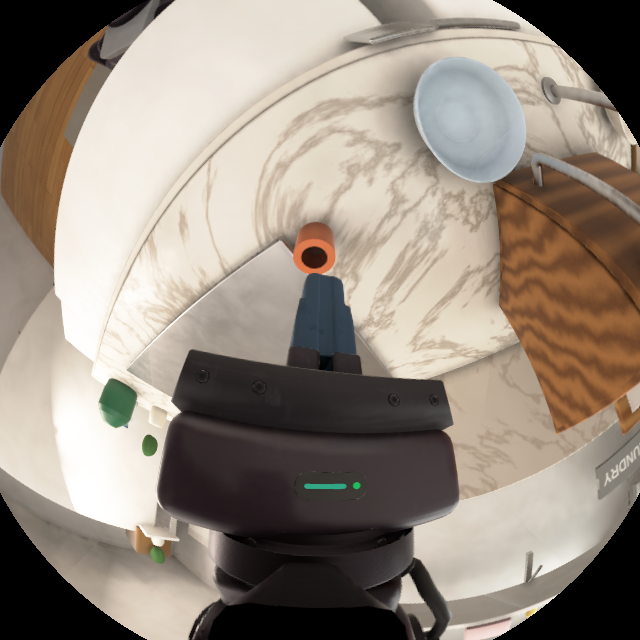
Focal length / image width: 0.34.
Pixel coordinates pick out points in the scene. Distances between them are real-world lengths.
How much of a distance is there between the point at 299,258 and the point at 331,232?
0.056 meters

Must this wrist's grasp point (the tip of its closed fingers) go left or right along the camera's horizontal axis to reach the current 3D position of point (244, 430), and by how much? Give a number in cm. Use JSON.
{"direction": "left", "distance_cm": 1.9}

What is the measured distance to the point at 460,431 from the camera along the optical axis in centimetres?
42.4

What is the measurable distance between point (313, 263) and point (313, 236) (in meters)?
0.051

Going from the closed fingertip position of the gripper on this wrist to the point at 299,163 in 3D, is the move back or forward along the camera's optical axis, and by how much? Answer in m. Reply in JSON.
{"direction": "forward", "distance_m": 0.070}

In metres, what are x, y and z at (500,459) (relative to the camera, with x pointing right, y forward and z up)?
(0.426, 0.316, -0.329)

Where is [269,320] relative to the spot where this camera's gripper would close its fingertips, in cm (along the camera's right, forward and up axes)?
(-8.7, 24.5, -1.3)

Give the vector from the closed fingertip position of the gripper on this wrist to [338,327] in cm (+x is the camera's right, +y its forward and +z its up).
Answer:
(0.9, -3.9, -1.5)

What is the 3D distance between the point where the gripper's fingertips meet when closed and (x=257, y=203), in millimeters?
184

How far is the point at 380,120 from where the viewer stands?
157mm

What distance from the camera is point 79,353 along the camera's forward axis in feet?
3.411

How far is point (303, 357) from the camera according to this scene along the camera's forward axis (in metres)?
0.077

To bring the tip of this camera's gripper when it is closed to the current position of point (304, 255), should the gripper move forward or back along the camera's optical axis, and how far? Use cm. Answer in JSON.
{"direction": "forward", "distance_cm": 14.8}

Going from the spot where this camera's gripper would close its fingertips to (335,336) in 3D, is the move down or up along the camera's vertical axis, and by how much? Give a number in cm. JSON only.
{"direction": "down", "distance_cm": 1.9}

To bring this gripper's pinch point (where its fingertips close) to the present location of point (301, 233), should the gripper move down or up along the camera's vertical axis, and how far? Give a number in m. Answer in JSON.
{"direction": "up", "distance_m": 0.090}

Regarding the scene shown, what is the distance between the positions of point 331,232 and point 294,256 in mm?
59

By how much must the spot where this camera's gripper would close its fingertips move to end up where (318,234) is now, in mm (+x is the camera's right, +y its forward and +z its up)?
(-1, 100, 83)

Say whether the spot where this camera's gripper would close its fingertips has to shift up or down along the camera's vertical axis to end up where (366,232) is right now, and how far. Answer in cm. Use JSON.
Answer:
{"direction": "up", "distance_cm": 10.1}

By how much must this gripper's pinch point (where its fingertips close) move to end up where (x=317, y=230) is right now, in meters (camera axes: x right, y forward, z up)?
(-0.002, 0.107, 0.091)

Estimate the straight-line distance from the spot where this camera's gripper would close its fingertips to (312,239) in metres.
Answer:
0.118
